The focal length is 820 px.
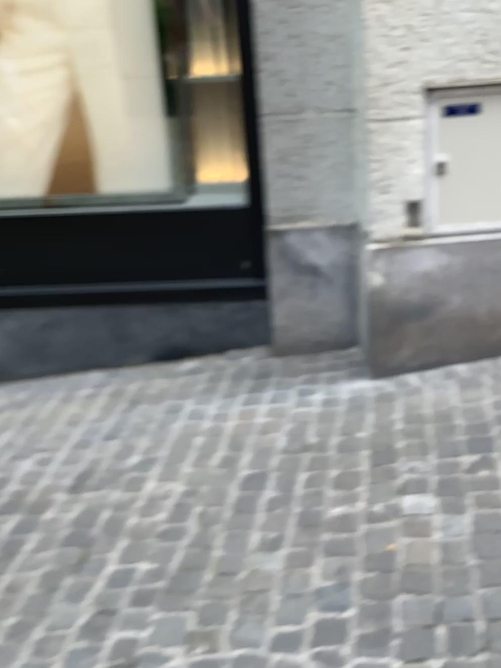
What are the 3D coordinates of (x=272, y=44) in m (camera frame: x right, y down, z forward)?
(0.08, -1.09, 3.01)

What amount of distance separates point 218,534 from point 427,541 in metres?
0.61

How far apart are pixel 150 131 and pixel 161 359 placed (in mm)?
1006

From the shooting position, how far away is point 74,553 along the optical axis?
8.20ft

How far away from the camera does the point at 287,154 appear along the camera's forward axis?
3191mm

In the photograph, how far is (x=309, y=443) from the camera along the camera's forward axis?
283cm

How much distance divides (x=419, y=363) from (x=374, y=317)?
0.27 m

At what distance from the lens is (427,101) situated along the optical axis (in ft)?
9.24

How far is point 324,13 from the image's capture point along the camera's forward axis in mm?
2969

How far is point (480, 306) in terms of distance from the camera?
3080 millimetres

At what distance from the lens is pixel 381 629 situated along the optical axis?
1.99 metres

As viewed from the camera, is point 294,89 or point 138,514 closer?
point 138,514

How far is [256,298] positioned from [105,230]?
726 millimetres

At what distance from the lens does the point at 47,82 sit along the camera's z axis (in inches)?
135

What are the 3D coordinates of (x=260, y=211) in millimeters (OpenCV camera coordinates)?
(41, -513, 3399)

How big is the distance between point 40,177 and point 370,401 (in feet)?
5.75

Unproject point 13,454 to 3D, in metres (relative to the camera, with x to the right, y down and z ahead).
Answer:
(-0.89, 0.45, 3.14)

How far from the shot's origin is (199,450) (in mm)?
2925

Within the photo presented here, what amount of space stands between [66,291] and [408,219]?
5.17 feet
